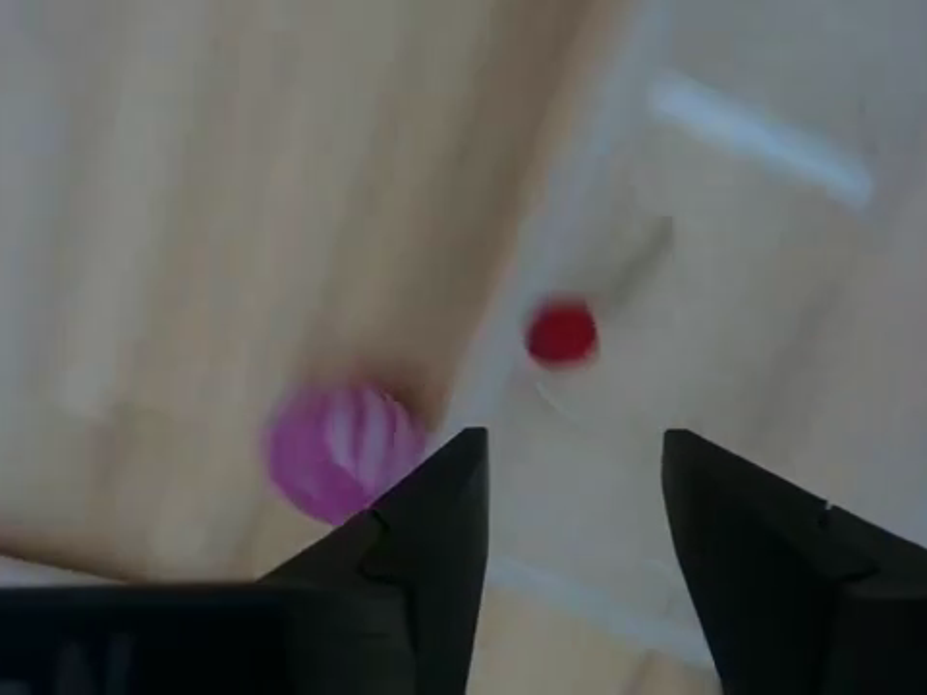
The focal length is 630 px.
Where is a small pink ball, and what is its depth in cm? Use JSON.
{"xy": [348, 441], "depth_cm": 19.0}
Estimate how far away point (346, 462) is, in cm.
19.1
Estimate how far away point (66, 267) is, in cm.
22.1
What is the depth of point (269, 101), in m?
0.21
